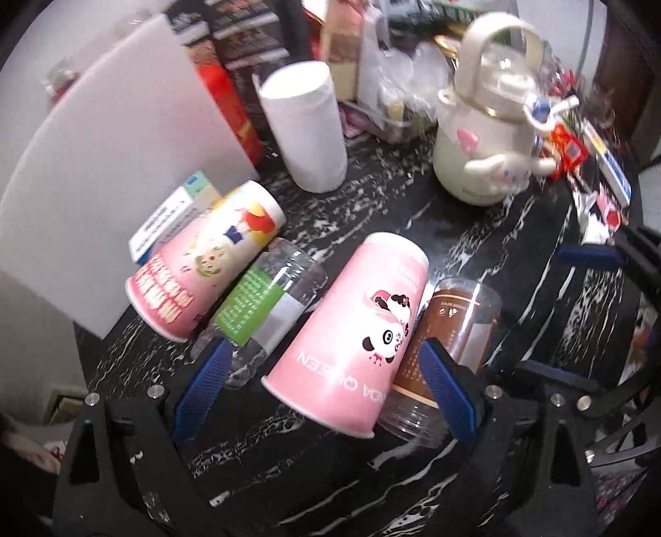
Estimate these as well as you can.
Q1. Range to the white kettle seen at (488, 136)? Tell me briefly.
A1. Roughly 15.6 cm from the viewpoint.

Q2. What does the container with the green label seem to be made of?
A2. It seems to be made of clear plastic.

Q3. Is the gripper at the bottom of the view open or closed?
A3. It is open, with its blue pads spread apart.

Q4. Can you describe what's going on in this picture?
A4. Two pink paper cups and two clear plastic containers lie on their sides on a dark, white-veined surface. Behind them are a white kettle, a white cylindrical object and an assortment of packages and small items. Black gripper parts with blue pads reach in from the bottom and right edges.

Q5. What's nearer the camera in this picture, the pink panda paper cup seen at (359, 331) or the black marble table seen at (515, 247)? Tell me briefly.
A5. Closer: the pink panda paper cup

